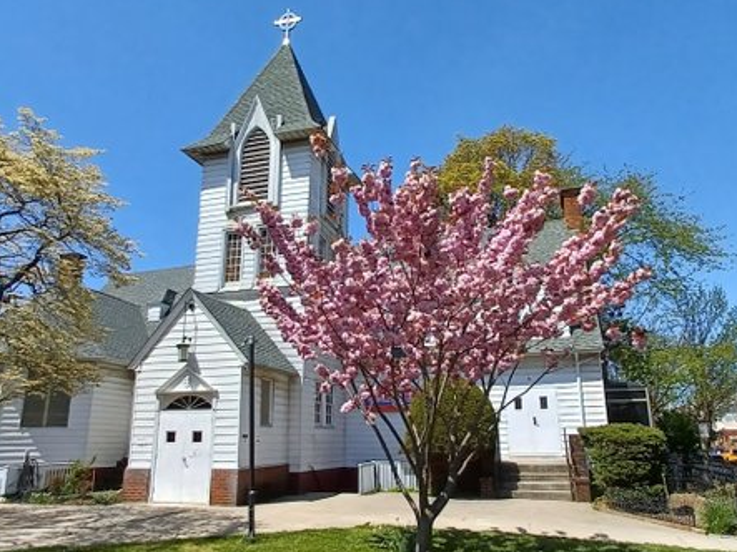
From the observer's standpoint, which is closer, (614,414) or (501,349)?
(501,349)

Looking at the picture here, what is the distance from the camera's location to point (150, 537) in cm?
967

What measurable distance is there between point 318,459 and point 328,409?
1727mm

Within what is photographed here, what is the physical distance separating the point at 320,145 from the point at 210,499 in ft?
33.2

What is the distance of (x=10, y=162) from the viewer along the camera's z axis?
11.2m

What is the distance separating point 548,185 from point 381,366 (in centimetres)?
315

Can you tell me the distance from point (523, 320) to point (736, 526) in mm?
6989

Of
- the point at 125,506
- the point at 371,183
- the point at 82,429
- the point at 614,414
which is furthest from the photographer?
the point at 614,414

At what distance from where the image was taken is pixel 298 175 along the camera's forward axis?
59.6 ft

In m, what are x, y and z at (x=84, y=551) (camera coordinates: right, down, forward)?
(-4.36, 4.22, 8.53)

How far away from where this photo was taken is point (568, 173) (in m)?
30.4

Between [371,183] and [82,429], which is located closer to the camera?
[371,183]

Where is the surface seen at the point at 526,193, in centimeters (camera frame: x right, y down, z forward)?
(196, -103, 740)

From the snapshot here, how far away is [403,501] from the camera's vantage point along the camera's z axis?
1459 cm

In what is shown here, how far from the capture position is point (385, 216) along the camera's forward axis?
7.30 meters

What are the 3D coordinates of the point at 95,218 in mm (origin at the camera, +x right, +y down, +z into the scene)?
(-6442, -1356, 13125)

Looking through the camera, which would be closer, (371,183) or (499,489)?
(371,183)

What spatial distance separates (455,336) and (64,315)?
1052 cm

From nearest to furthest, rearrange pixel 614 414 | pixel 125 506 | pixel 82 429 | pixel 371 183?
pixel 371 183
pixel 125 506
pixel 82 429
pixel 614 414

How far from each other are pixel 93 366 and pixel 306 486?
22.0ft

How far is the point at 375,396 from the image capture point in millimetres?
8051

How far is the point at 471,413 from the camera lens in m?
14.4

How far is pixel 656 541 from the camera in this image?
9.88 metres
